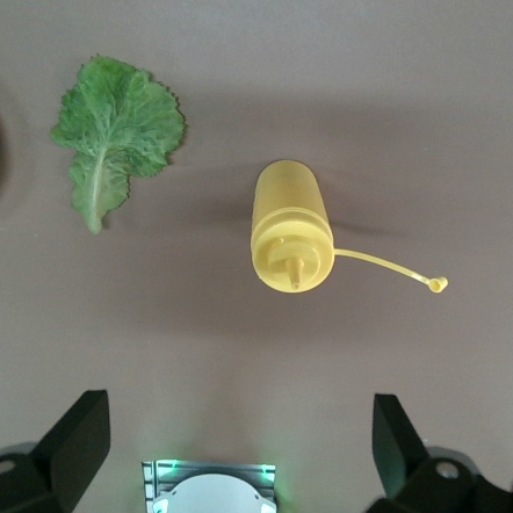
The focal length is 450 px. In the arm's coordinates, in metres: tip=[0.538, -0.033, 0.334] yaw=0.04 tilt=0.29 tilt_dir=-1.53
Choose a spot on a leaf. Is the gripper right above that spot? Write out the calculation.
Leaf: at (121, 120)
Going straight down, the gripper lands at: (258, 189)
Gap right in the image ≈ -0.134 m
Gap up in the image ≈ 0.056 m
Image right, in the arm's axes = (cos(yaw), sin(yaw)) = (cos(0.04), sin(0.04)) = (0.999, 0.040)
Image up, in the arm's axes = (-sin(yaw), cos(yaw)) = (-0.040, 0.999)
Move = gap right × image right + gap up × image up = -0.134 × (0.999, 0.040) + 0.056 × (-0.040, 0.999) = (-0.136, 0.051) m
Target = tip + move = (0.538, -0.033) + (-0.136, 0.051) = (0.402, 0.018) m
Length of the move = √((-0.136)² + 0.051²) = 0.145 m
Lined up (within 0.02 m)? 0.145 ≥ 0.02, so no
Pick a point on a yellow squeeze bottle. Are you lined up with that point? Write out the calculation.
Yellow squeeze bottle: at (293, 251)
Going straight down, the gripper lands at: (258, 189)
Gap right in the image ≈ 0.026 m
Gap up in the image ≈ -0.016 m
Image right, in the arm's axes = (cos(yaw), sin(yaw)) = (cos(0.04), sin(0.04)) = (0.999, 0.040)
Image up, in the arm's axes = (-sin(yaw), cos(yaw)) = (-0.040, 0.999)
Move = gap right × image right + gap up × image up = 0.026 × (0.999, 0.040) + (-0.016) × (-0.040, 0.999) = (0.027, -0.015) m
Target = tip + move = (0.538, -0.033) + (0.027, -0.015) = (0.565, -0.048) m
Length of the move = √(0.027² + (-0.015)²) = 0.031 m
Lined up (within 0.02 m)? 0.031 ≥ 0.02, so no
